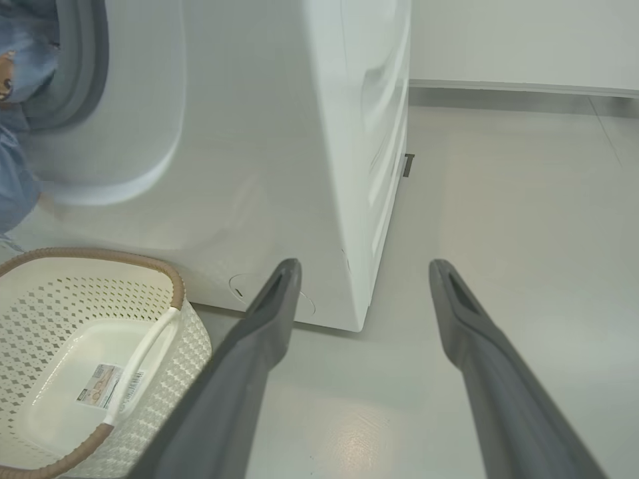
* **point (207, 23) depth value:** 0.189 m.
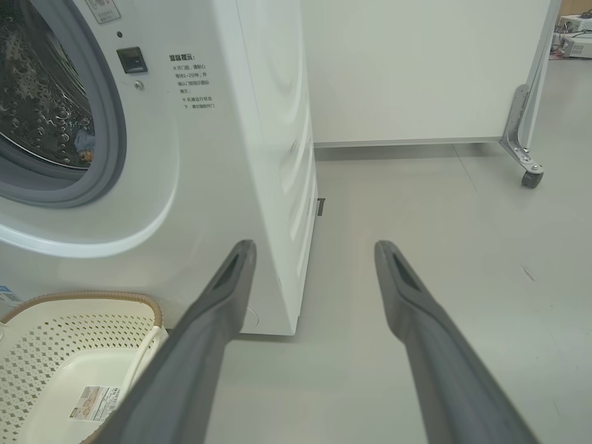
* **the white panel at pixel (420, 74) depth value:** 0.859 m.
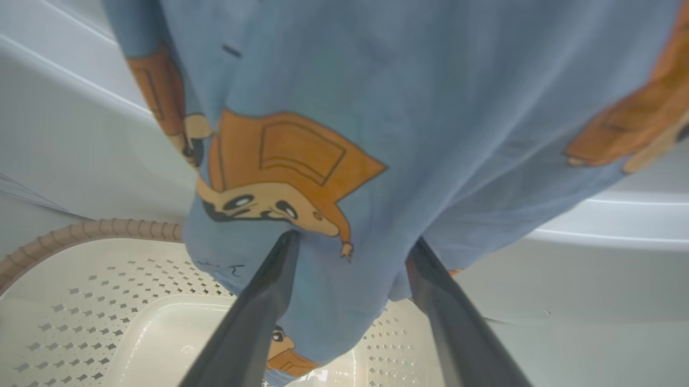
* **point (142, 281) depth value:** 0.219 m.
